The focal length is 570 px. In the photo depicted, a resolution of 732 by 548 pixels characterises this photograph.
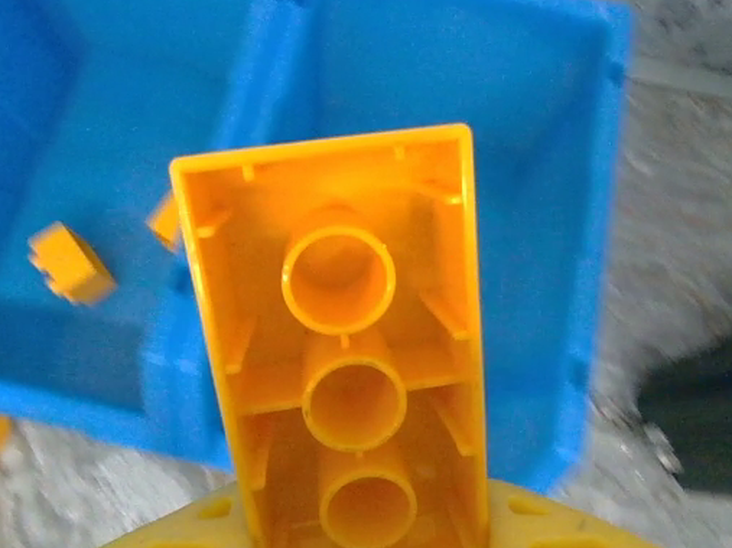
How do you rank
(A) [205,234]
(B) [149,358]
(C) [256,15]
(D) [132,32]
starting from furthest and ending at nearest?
1. (D) [132,32]
2. (C) [256,15]
3. (B) [149,358]
4. (A) [205,234]

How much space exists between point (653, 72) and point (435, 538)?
404 millimetres

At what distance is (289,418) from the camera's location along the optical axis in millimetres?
82

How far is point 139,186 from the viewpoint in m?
0.331

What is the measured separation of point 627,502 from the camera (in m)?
0.304

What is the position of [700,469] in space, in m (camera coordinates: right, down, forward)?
(0.161, 0.094, 0.265)

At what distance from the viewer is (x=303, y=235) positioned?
0.066 m

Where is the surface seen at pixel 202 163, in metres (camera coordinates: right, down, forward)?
(-0.018, -0.012, 0.062)

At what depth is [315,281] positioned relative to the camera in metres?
0.077

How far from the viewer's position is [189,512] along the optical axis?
79mm

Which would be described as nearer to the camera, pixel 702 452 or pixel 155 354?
pixel 155 354

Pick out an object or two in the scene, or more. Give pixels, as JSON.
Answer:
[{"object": "long orange brick", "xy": [342, 374]}]

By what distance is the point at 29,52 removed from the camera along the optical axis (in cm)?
30.8

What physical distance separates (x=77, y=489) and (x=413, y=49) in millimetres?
283

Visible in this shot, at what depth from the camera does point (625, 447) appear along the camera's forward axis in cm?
31.3

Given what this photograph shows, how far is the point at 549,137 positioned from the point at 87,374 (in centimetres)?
27.7

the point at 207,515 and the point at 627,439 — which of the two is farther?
the point at 627,439

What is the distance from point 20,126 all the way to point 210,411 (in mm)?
209
